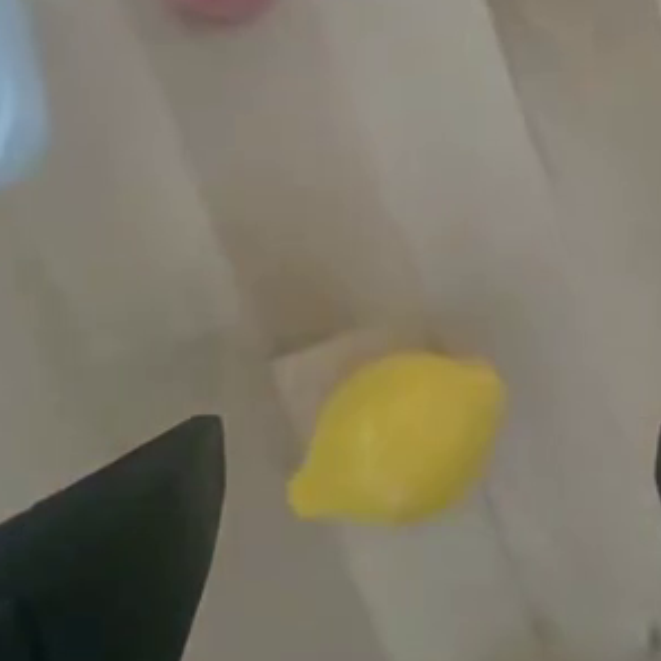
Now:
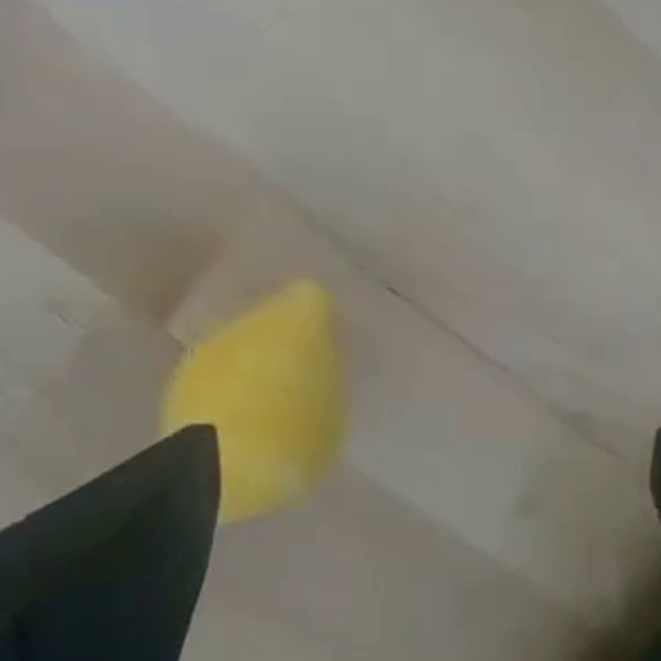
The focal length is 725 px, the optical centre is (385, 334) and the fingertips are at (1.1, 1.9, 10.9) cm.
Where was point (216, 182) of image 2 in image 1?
[381, 273]
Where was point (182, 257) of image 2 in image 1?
[320, 317]
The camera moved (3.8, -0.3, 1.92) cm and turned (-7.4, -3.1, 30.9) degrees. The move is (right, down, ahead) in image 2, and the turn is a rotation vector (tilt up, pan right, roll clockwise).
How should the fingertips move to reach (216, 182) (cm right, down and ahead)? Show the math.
Match in image 1: (381, 273)
Lens distortion: small
With the camera's turn undone = (381, 273) rotated by (7.4, 3.1, -30.9) degrees = (362, 182)
Disparity in x = 362 − 216 = 146 px
Pixels from centre = 362 − 385 = -23 px
Depth = (focal length × move right − pixels from centre × move ahead) ÷ disparity = (725 × 3.8 − (-23) × 1.92) ÷ 146 = (2755 − (-44.16)) ÷ 146 = 2799.16 ÷ 146 = 19.2 cm
Right of the camera = (x − centre x) × depth ÷ focal length = (216 − 385) × 19.2 ÷ 725 = -4.5 cm
Down from the camera = (y − centre y) × depth ÷ focal length = (182 − 334) × 19.2 ÷ 725 = -4.0 cm
From the fingertips = (right, down, depth) − fingertips = (-4.5, -4.0, 19.2) − (1.1, 1.9, 10.9) = (-5.6, -5.9, 8.3) cm
Between the fingers? no
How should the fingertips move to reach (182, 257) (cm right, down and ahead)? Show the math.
Match in image 1: (320, 317)
Lens distortion: small
With the camera's turn undone = (320, 317) rotated by (7.4, 3.1, -30.9) degrees = (333, 253)
Disparity in x = 333 − 182 = 151 px
Pixels from centre = 333 − 385 = -52 px
Depth = (focal length × move right − pixels from centre × move ahead) ÷ disparity = (725 × 3.8 − (-52) × 1.92) ÷ 151 = (2755 − (-99.84)) ÷ 151 = 2854.84 ÷ 151 = 18.9 cm
Right of the camera = (x − centre x) × depth ÷ focal length = (182 − 385) × 18.9 ÷ 725 = -5.3 cm
Down from the camera = (y − centre y) × depth ÷ focal length = (257 − 334) × 18.9 ÷ 725 = -2.0 cm
From the fingertips = (right, down, depth) − fingertips = (-5.3, -2.0, 18.9) − (1.1, 1.9, 10.9) = (-6.4, -3.9, 8.0) cm
Between the fingers? no
